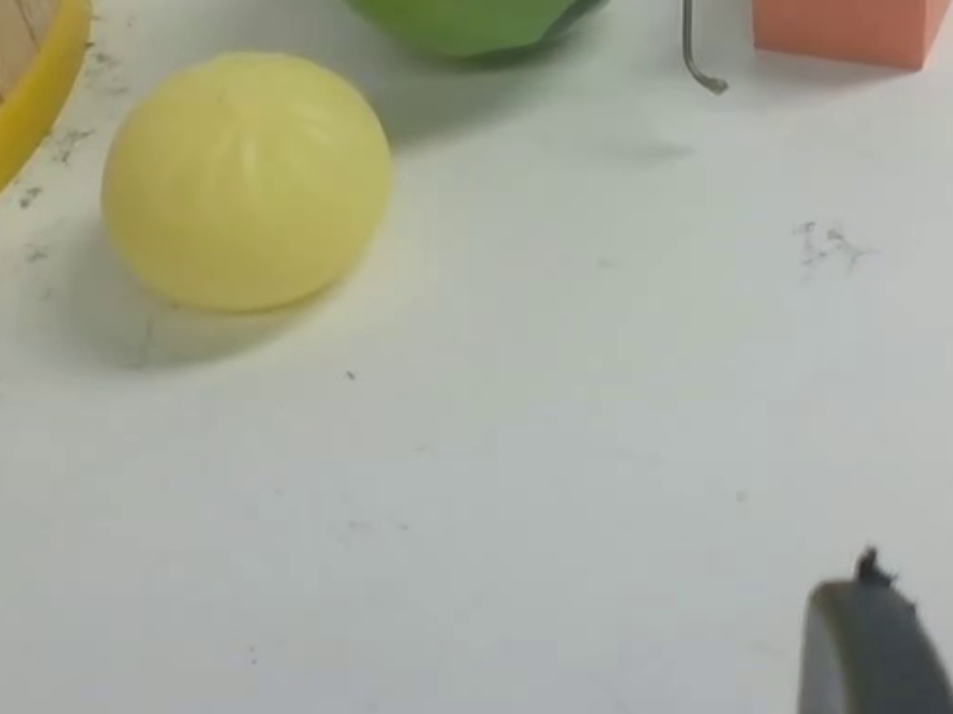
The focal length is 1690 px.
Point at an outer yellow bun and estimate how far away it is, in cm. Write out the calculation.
Location: (245, 185)
Endpoints: (106, 173), (389, 192)
Size in the image = sqrt((389 - 106)**2 + (192 - 173)**2) = 284 px
Physical size ~ 5.4 cm
Distance from the camera = focal length * physical size / size in the image = 1690 * 5.4 / 284 = 32.1 cm
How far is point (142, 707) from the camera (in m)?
0.273
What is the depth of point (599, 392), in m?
0.302
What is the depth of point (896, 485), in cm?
27.6
